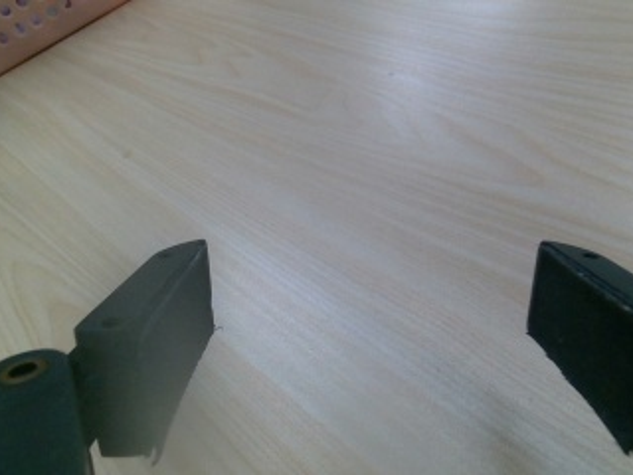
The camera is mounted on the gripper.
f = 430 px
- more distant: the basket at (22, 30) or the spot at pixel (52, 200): The basket at (22, 30).
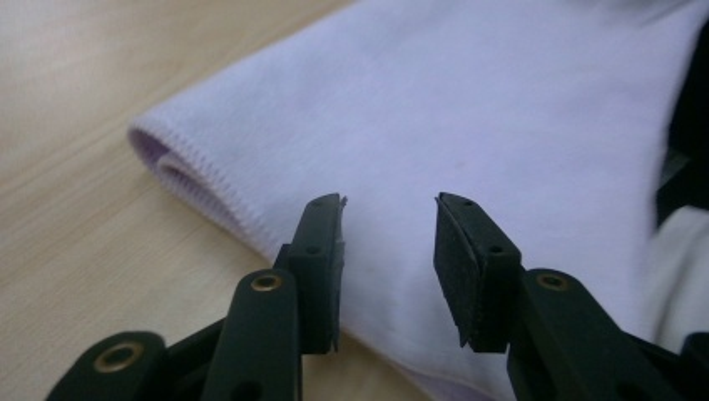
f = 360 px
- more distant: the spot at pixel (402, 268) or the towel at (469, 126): The towel at (469, 126).
